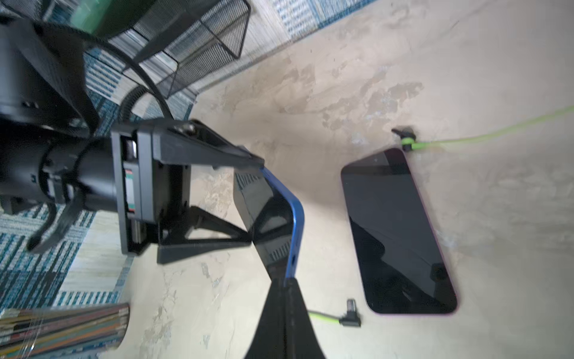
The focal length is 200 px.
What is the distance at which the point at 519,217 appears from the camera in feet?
0.517

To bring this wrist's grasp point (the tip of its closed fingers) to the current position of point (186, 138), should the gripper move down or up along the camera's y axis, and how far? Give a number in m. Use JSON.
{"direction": "up", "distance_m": 0.077}

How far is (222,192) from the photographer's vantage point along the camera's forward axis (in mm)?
405

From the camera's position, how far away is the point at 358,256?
0.212 m

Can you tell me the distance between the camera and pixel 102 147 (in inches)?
6.31

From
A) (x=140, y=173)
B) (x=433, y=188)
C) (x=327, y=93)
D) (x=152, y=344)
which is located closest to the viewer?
(x=140, y=173)

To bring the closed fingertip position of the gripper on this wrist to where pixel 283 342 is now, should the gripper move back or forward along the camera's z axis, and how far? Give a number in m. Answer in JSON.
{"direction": "back", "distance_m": 0.032}

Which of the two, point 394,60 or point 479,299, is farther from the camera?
point 394,60

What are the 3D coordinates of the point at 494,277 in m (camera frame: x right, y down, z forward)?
(0.162, 0.071, 0.155)

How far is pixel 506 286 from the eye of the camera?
0.490ft

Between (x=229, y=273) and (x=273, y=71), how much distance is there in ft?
1.269

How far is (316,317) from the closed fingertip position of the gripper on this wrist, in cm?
15.9

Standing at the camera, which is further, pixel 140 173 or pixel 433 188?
pixel 433 188

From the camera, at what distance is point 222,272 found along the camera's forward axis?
32.8cm

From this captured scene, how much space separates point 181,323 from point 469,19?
0.574 metres

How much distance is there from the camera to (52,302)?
48.6 cm

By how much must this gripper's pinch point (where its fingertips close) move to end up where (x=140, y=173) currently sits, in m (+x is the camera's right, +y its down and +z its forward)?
(-0.105, -0.053, 0.051)

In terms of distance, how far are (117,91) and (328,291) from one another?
2.393ft

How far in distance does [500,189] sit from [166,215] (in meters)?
0.292

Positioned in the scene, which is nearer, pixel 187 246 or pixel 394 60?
pixel 187 246

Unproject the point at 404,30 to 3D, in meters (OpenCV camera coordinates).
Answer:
(0.168, -0.192, 0.281)

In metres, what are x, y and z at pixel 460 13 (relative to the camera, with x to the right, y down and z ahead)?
(0.213, -0.184, 0.242)

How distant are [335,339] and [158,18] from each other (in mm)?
691

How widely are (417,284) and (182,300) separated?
374mm

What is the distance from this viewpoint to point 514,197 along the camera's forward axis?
0.163m

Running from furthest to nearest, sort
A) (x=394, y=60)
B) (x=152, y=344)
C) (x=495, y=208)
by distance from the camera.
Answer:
(x=152, y=344) → (x=394, y=60) → (x=495, y=208)

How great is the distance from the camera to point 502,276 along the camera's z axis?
152 millimetres
